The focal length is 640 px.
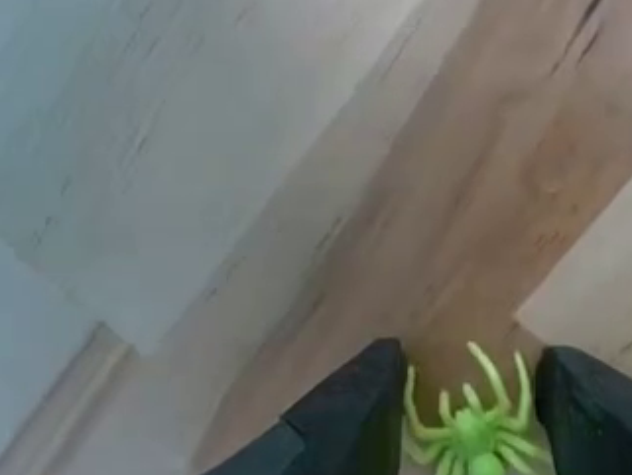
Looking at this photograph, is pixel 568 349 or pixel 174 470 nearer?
pixel 568 349

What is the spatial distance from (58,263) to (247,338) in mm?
34

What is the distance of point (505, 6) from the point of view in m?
0.088

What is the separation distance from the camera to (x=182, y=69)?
0.335ft

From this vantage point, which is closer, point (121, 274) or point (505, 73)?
point (505, 73)

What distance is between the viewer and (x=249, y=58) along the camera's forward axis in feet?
0.325

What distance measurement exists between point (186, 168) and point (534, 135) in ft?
0.175

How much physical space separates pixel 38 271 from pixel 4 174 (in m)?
0.016

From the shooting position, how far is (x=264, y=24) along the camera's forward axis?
0.098 meters

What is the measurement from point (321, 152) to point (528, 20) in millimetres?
36

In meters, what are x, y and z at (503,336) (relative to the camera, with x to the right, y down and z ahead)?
(0.029, 0.015, 0.094)

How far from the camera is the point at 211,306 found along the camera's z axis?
10.6cm

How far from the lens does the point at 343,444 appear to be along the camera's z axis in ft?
0.221

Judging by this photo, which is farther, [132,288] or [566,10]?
[132,288]

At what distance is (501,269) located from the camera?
0.304 ft

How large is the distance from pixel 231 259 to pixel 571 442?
2.31 inches

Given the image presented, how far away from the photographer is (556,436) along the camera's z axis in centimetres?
9.2

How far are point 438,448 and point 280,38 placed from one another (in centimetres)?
6.7

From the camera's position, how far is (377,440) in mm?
72

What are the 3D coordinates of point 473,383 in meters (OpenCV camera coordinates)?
(0.025, 0.023, 0.096)

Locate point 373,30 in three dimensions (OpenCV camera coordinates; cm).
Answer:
(0.9, -3.0, 9.4)
